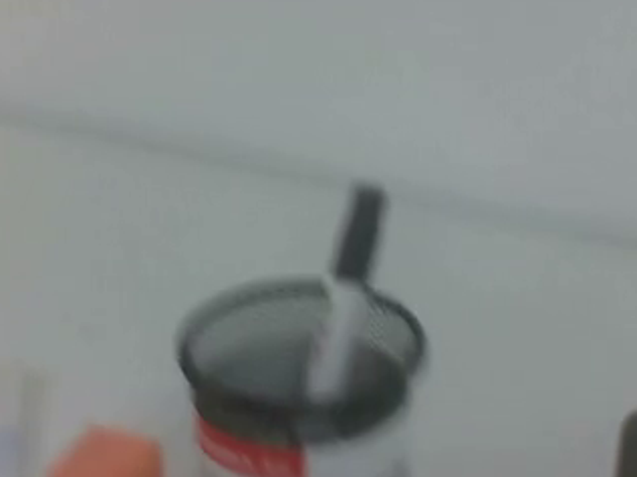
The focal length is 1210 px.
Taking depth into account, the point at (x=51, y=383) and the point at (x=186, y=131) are 30.8 centimeters apart.
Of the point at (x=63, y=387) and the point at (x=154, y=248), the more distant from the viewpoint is the point at (x=154, y=248).
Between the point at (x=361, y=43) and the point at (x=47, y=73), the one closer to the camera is the point at (x=361, y=43).
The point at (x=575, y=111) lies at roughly 72.9 centimeters from the camera.
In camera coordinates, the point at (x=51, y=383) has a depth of 62.3 centimeters.
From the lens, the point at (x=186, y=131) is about 88.7 centimeters away.
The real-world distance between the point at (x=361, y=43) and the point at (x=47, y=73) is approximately 27.8 centimeters.
